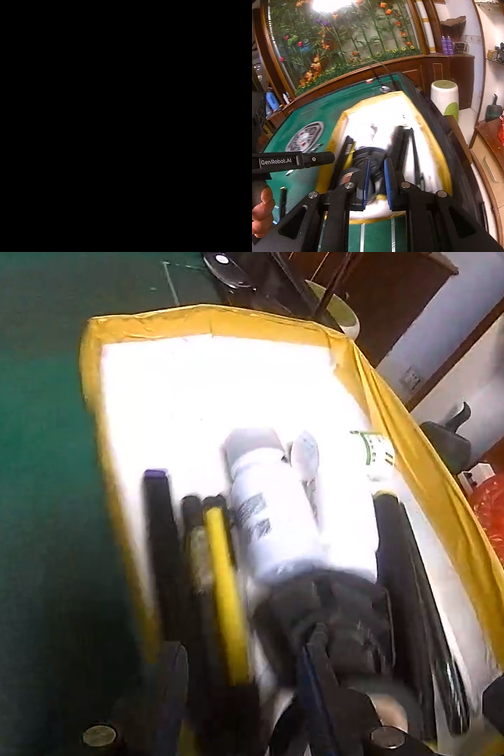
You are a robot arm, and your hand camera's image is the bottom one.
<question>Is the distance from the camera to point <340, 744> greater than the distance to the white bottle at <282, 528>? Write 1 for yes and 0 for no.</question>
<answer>0</answer>
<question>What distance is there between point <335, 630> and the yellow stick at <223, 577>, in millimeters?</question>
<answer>Looks like 53 mm.</answer>
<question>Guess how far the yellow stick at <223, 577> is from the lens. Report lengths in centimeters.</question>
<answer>Depth: 17.9 cm.</answer>
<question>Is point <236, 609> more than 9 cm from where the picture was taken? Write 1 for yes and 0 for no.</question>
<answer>1</answer>
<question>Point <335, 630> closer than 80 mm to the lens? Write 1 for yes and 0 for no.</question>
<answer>0</answer>
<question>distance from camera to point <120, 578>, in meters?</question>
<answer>Its depth is about 0.180 m.</answer>
